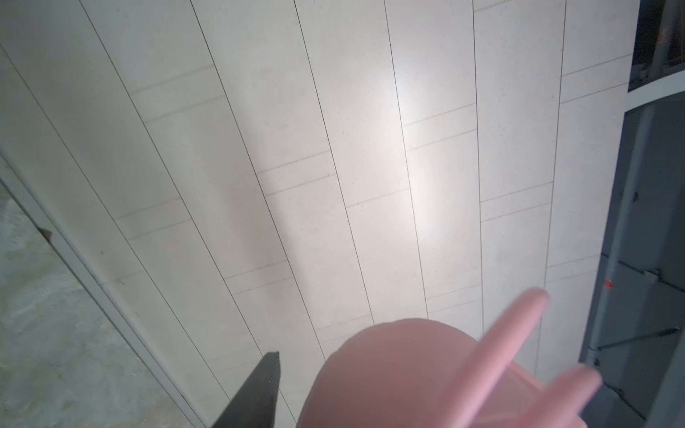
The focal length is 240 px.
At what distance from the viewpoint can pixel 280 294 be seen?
0.490m

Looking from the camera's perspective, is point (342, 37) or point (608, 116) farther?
point (608, 116)

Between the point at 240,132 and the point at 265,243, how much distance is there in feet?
0.600

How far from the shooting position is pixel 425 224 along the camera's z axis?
45.3cm

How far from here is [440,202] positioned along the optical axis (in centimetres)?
43.8

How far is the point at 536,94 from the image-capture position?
380 mm

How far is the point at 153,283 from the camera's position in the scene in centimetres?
45.6

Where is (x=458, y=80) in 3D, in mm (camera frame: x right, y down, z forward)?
(198, -213, 368)

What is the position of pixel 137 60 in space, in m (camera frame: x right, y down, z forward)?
(-0.268, -0.218, 0.332)

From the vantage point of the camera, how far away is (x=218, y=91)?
35.3 centimetres

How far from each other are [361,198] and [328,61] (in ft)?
0.668

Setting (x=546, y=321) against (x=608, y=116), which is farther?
(x=546, y=321)

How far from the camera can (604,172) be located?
427 millimetres

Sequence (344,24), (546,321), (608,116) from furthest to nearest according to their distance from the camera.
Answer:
(546,321)
(608,116)
(344,24)

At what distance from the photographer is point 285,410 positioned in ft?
2.024

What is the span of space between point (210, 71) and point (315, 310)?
433 mm

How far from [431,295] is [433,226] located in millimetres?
152

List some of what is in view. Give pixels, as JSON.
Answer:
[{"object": "pink headset", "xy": [389, 378]}]
